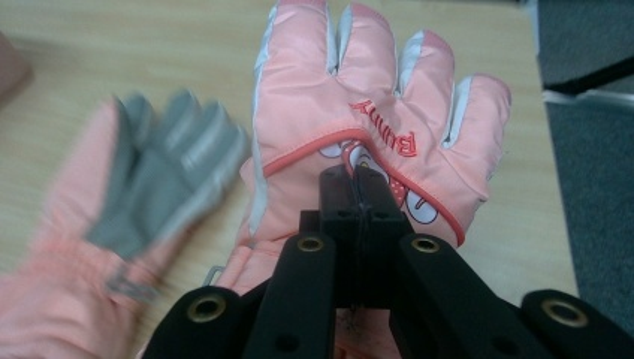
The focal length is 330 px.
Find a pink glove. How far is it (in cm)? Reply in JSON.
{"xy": [145, 175], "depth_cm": 21.8}
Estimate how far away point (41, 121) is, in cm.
31.2
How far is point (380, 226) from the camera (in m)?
0.078
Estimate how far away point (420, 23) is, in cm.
36.3
